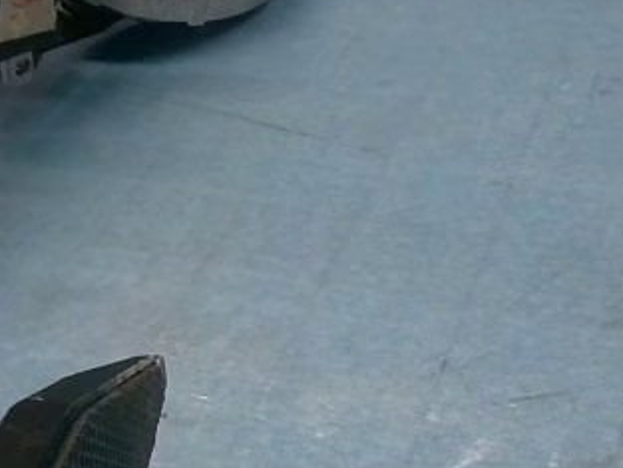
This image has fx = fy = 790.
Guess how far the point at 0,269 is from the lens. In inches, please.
Roughly 9.8 in from the viewpoint.
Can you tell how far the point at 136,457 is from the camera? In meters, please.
That's 0.091 m.
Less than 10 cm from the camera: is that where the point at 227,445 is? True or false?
false
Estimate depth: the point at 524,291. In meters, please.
Estimated at 0.200 m.
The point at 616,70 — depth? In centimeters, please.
26.5 cm, roughly.
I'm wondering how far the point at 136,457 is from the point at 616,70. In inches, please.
Roughly 9.0 in.
